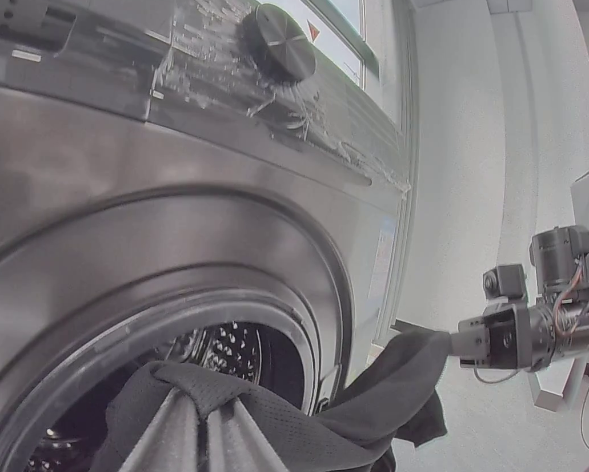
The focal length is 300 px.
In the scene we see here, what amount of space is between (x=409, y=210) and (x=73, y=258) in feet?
8.018

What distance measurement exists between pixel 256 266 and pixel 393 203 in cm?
24.2

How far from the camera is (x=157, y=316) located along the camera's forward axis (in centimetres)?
15.2

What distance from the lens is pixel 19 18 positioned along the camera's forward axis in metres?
0.066

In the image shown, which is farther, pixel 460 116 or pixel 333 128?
pixel 460 116

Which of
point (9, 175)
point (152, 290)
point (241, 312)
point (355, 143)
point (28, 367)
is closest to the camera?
point (9, 175)

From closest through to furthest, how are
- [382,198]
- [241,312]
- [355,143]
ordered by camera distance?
[241,312]
[355,143]
[382,198]

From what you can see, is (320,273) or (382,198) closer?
(320,273)

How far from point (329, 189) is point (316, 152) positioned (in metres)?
0.039

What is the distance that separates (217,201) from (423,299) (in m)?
2.408

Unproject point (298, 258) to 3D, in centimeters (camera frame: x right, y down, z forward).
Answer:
(0.4, 1.9, 25.9)

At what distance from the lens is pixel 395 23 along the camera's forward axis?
192.7 cm

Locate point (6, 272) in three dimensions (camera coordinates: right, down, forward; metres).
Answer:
(-0.121, 0.017, 0.087)

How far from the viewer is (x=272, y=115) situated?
189mm

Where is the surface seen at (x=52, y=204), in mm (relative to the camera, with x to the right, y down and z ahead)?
(-97, -13, 94)

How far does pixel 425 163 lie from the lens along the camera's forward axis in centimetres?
231.8

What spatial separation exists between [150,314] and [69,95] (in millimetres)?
121

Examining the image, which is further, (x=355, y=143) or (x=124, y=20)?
(x=355, y=143)

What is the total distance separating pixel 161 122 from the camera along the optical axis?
129 mm

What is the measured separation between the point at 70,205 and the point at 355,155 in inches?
9.53

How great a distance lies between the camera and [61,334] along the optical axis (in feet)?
0.367

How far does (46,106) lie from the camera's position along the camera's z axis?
0.084 meters

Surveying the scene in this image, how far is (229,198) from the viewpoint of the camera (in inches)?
7.35
